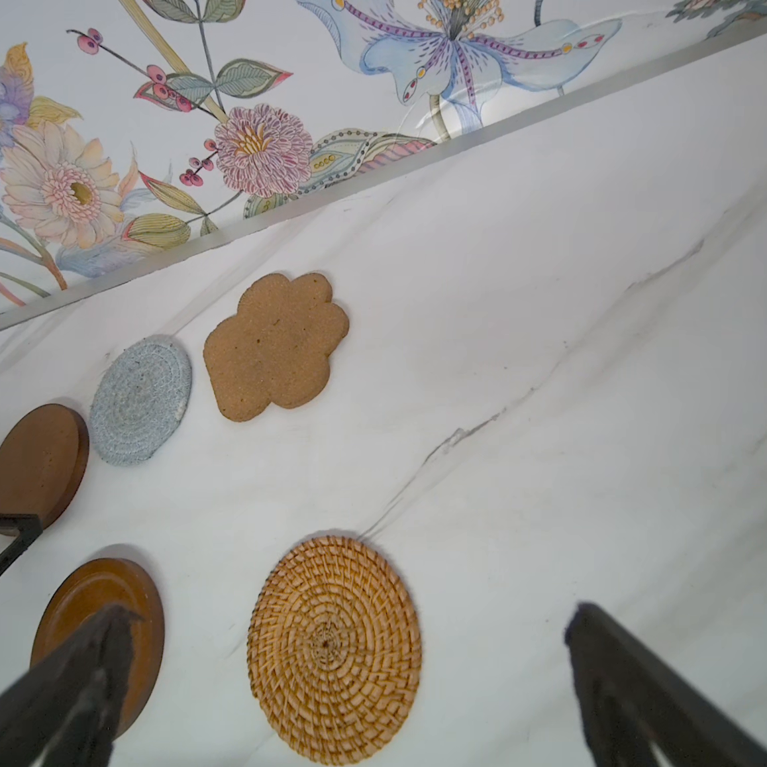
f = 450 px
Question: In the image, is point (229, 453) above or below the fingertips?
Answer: above

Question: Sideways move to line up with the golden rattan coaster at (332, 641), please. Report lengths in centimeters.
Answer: left 1.0 centimetres

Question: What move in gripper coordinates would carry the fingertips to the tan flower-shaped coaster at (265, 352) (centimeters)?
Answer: left 6.6 centimetres; down 4.8 centimetres; forward 25.6 centimetres

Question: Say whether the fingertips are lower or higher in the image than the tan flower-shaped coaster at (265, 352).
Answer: lower

